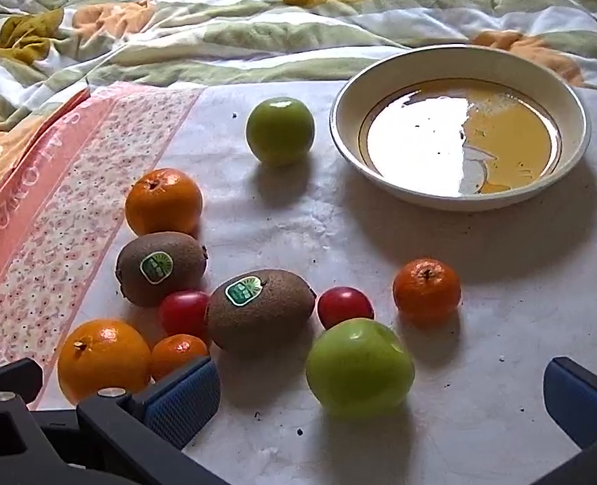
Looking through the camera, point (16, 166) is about 466 mm away.
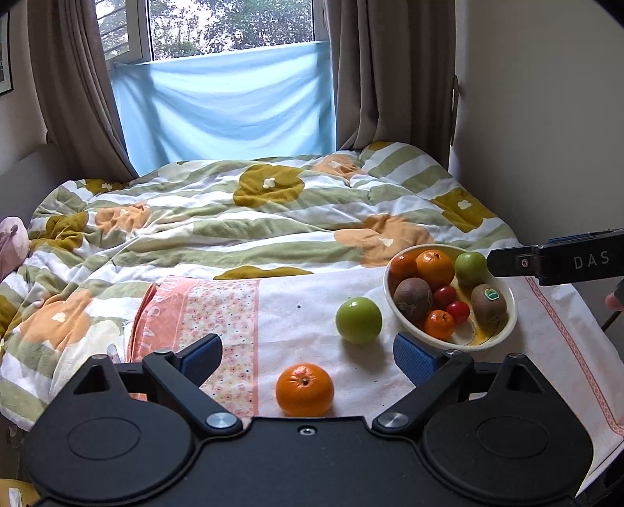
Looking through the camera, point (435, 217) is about 843 mm away.
